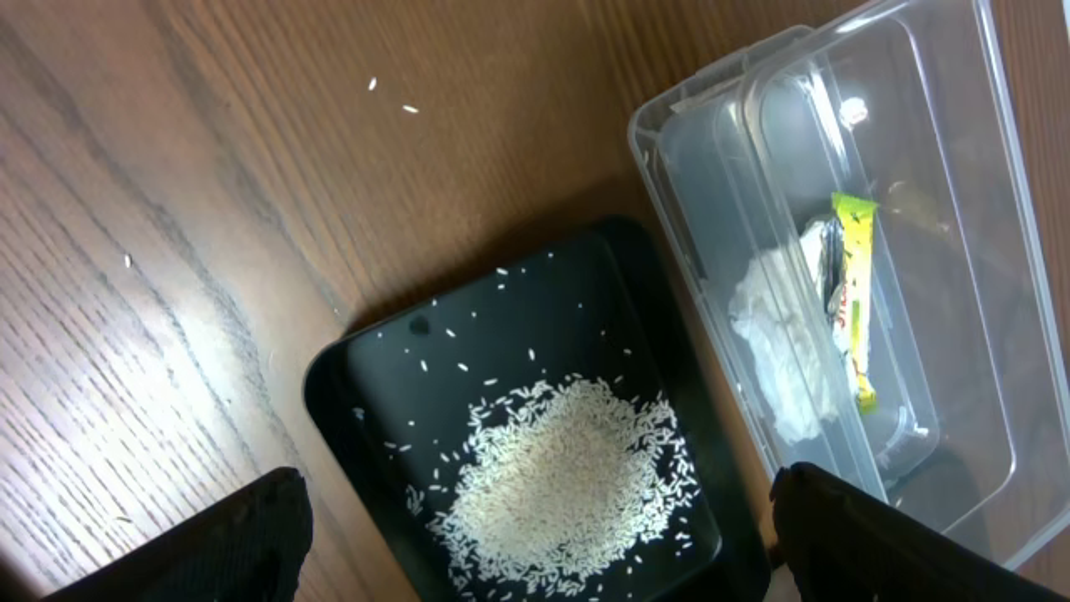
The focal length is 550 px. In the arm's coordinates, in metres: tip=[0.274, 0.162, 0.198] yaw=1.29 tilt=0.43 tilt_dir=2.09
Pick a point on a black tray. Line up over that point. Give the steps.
Black tray: pixel (577, 306)
Going straight down, the gripper lands at: (418, 309)
Offset right in the image ≈ 0.092 m
Offset up in the image ≈ -0.003 m
Image right, in the arm's axes = (cos(yaw), sin(yaw)) = (cos(1.29), sin(1.29)) = (0.277, 0.961)
Image up, in the arm's axes = (-sin(yaw), cos(yaw)) = (-0.961, 0.277)
Move = offset right × image right + offset up × image up = 0.092 × (0.277, 0.961) + (-0.003) × (-0.961, 0.277) = (0.028, 0.088) m
New position = tip + move = (0.274, 0.162) + (0.028, 0.088) = (0.302, 0.250) m
Distance to move = √(0.028² + 0.088²) = 0.092 m
Lined up before moving (within 0.02 m)? 0.092 ≥ 0.02, so no
